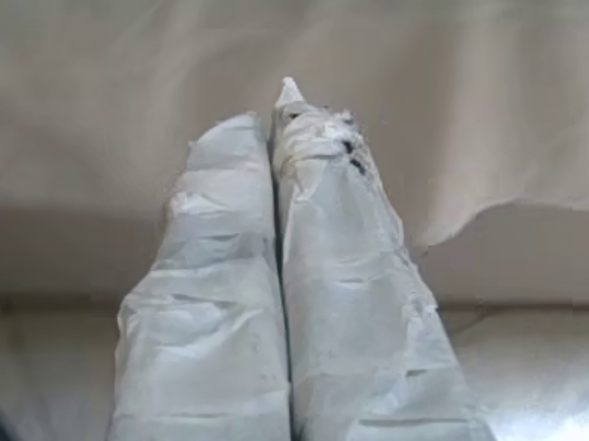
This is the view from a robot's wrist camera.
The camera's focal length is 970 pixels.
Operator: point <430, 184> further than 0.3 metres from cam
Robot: Yes
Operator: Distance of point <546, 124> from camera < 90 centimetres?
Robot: Yes
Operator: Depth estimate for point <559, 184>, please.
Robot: ~47 centimetres
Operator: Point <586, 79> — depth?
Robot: ~40 centimetres
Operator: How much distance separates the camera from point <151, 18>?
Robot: ~37 centimetres
